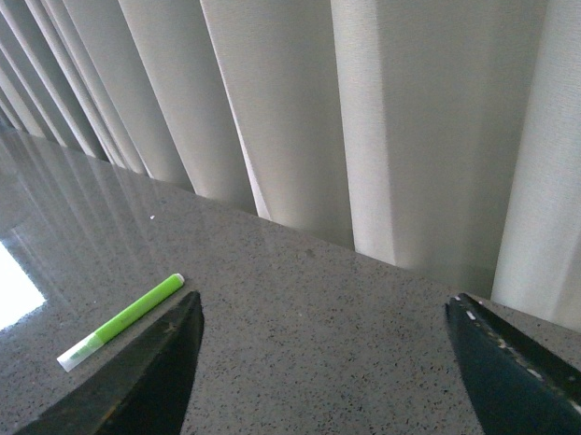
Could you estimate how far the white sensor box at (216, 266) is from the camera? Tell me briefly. The camera can't see the white sensor box from here.
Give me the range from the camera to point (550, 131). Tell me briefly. Looking through the camera, point (550, 131) is about 22.1 cm away.
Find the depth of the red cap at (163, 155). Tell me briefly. No red cap in view, so I can't say.
